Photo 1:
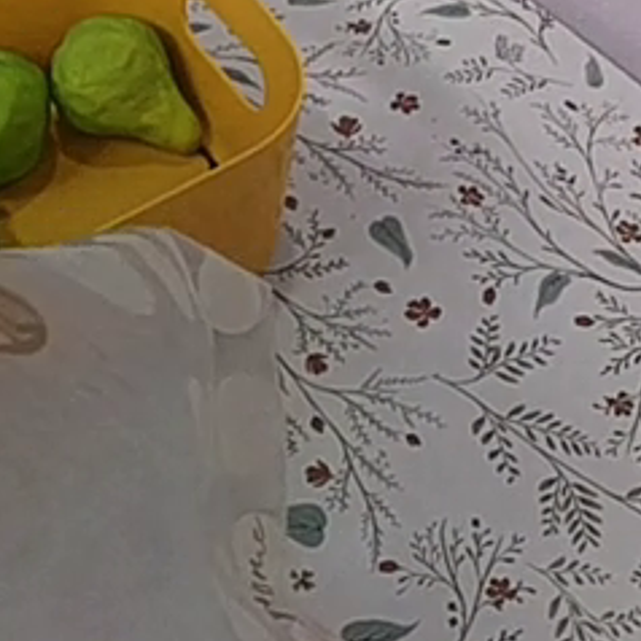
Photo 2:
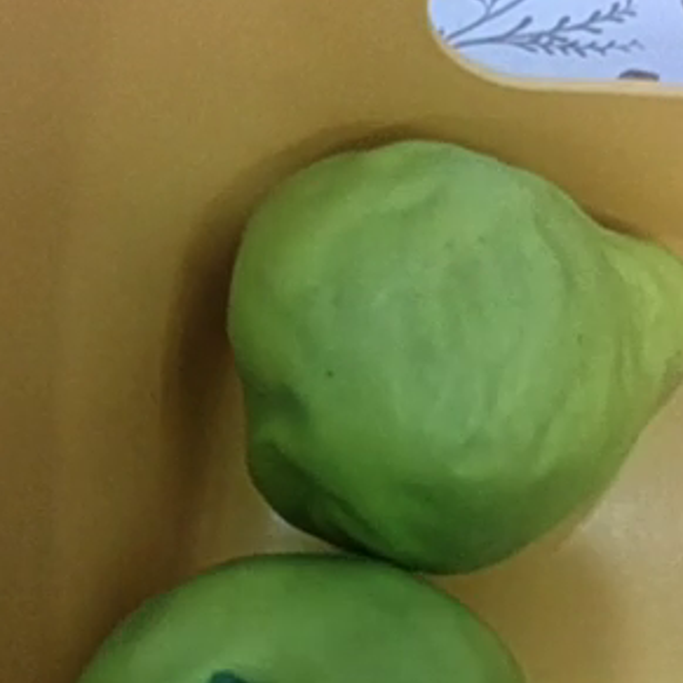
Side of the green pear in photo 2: right.
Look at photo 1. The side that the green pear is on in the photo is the left.
